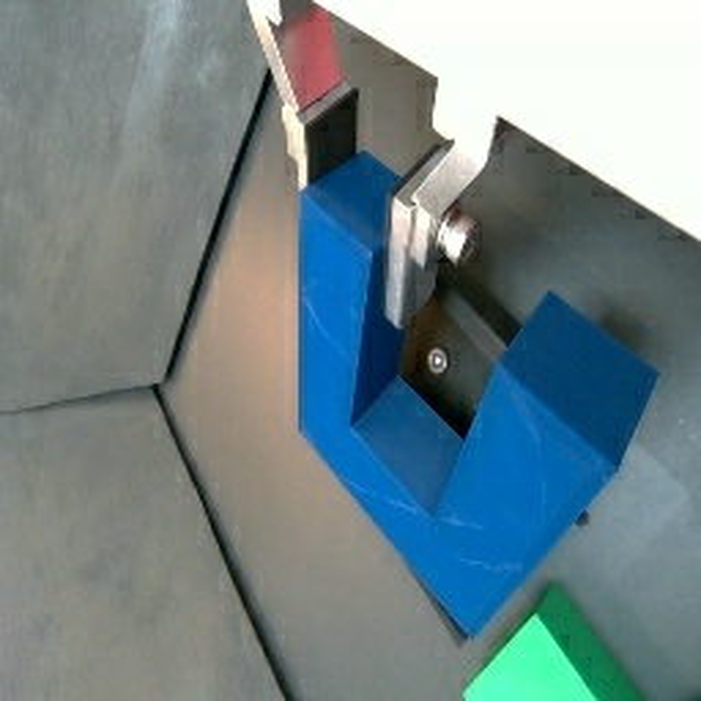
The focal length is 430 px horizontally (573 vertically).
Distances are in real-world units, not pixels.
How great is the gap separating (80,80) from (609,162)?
0.345 meters

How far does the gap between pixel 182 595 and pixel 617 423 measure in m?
0.306

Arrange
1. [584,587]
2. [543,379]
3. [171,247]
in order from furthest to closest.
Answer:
1. [171,247]
2. [584,587]
3. [543,379]

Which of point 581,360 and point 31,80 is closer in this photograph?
point 581,360

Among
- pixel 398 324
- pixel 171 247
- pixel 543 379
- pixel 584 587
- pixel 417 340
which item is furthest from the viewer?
pixel 171 247

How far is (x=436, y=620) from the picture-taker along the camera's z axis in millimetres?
219

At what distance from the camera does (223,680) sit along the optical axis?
0.937 ft

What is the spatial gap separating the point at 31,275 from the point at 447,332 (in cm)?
33.9

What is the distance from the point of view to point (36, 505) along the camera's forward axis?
0.351 metres

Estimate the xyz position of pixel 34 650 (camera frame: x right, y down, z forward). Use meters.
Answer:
(-0.221, 0.161, 0.303)

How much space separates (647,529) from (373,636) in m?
0.146

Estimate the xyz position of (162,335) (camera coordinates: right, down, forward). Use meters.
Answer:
(-0.152, -0.009, 0.360)

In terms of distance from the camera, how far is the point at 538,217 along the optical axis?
0.188 meters

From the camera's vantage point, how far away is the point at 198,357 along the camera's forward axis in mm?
354

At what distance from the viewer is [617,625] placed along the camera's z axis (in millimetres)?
169

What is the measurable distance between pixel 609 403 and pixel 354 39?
22.0 centimetres

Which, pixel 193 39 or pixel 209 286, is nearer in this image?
pixel 193 39

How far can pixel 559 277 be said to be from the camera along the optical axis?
0.183 m

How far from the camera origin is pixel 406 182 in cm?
11.1

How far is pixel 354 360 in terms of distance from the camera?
14.3cm

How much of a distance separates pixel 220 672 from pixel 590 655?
0.757 ft

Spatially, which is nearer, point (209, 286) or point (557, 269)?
point (557, 269)

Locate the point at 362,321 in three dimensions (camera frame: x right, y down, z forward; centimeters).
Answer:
(0.6, -0.7, 13.3)
